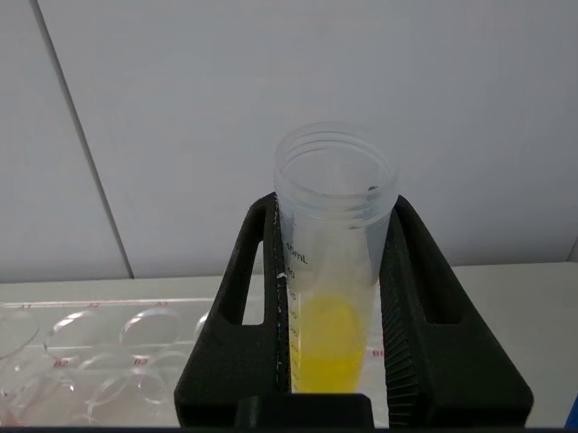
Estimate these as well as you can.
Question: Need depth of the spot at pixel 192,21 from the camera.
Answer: 24 cm or so.

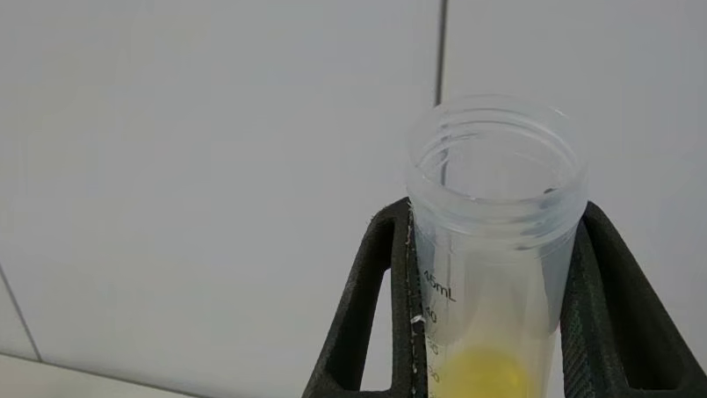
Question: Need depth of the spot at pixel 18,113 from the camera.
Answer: 47 cm or so.

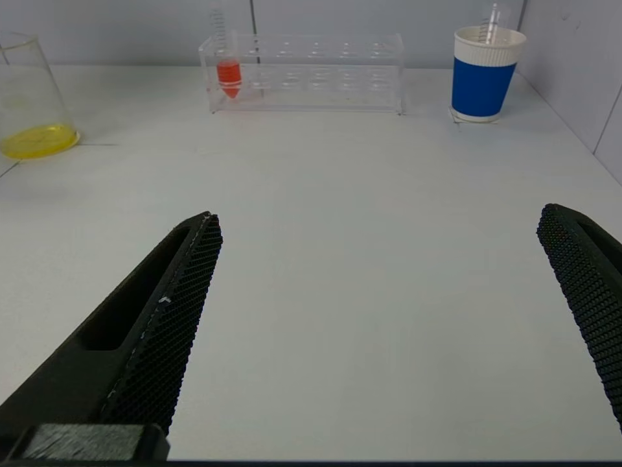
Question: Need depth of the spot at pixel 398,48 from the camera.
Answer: 57 cm or so.

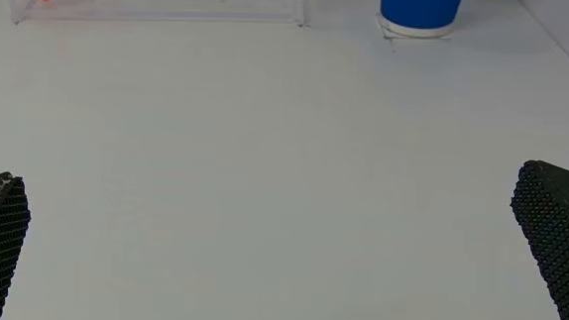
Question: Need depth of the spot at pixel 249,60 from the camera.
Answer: 48 cm or so.

